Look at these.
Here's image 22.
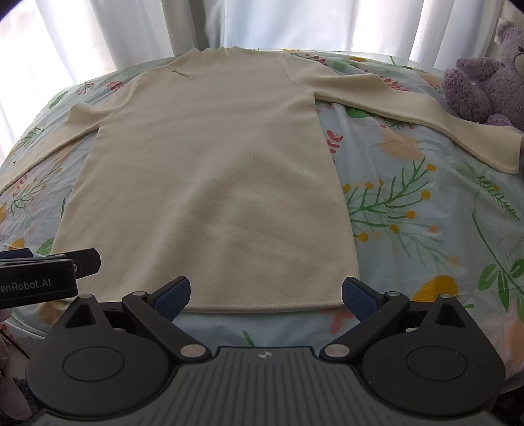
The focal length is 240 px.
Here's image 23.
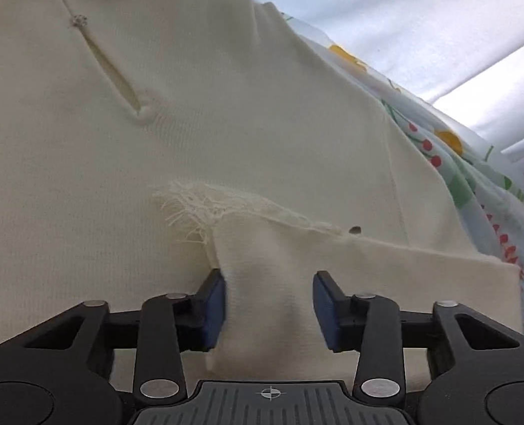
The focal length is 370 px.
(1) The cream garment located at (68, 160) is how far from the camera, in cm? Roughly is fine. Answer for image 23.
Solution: 15 cm
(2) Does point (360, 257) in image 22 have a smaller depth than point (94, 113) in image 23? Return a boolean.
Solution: false
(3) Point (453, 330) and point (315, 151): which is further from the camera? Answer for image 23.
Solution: point (315, 151)
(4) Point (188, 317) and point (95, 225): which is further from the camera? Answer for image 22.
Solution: point (95, 225)
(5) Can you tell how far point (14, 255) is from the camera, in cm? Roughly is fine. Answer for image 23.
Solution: 12 cm
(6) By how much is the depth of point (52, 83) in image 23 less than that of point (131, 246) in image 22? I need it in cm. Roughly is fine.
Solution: 9 cm
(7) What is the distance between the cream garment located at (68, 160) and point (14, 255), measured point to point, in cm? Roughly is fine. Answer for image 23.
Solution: 5 cm
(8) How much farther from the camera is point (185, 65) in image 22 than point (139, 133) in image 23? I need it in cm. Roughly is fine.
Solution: 28 cm
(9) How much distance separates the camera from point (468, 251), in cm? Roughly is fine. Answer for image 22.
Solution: 22 cm
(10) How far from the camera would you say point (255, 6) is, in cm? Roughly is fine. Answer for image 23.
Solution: 26 cm
